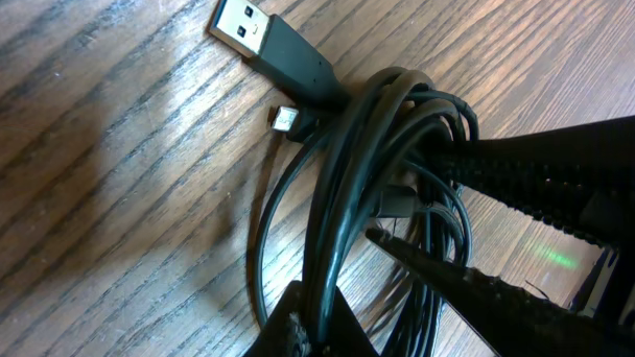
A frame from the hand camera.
Q: Next: point 360,316 or the USB-A plug at 267,40, which is closer to the camera?
A: The USB-A plug at 267,40
Q: Estimate the distance that separates the USB-A plug at 267,40 and point 89,271.
A: 7.7cm
Q: Point 30,324 — depth?
A: 8.2cm
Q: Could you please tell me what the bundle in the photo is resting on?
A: The bundle is resting on a wood-grain surface.
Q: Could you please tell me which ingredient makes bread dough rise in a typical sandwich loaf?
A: Yeast
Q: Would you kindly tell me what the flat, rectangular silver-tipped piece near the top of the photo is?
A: A USB-A plug
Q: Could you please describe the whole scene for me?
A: A coiled bundle of dark cables with metal-tipped connectors lies on a brown wood-grain surface. Black gripper fingers reach in from the right around the bundle, and more black parts show at the bottom edge. A faint green glow is visible on the surface at the right.
Q: For this image, determine the depth of point 200,116.
A: 9.2cm
